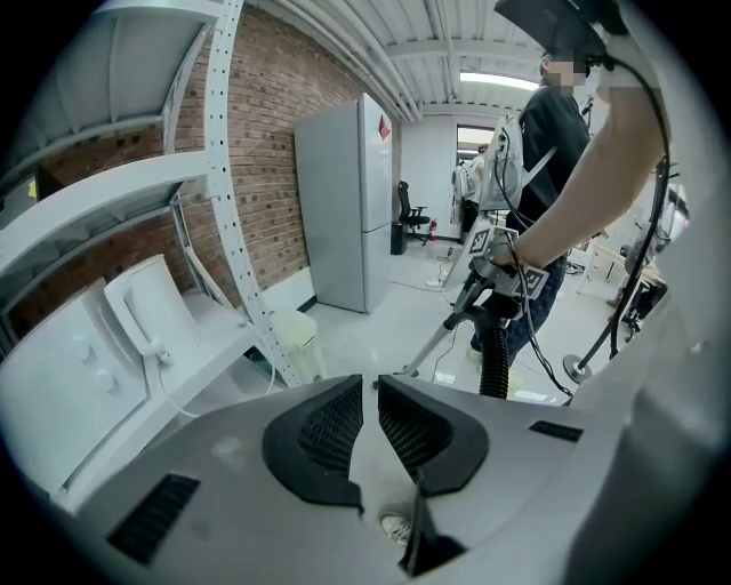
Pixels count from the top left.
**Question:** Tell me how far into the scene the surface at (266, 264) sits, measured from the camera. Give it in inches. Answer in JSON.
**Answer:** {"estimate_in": 43.5}

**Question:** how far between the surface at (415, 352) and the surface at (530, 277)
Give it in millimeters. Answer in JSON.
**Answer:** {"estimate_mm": 974}

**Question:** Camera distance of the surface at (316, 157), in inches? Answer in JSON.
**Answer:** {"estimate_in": 37.1}

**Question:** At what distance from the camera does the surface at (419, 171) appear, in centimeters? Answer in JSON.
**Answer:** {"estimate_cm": 326.5}

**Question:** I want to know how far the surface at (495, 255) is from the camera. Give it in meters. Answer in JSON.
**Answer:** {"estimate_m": 0.273}

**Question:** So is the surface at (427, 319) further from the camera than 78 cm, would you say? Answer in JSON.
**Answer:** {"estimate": true}

